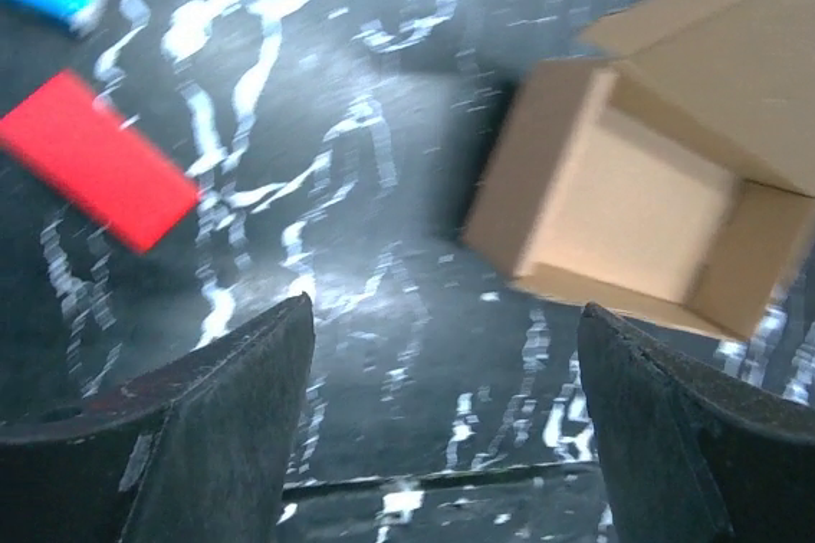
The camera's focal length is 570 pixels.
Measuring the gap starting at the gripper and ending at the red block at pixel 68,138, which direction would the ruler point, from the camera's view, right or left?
left
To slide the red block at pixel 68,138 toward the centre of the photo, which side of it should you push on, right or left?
left
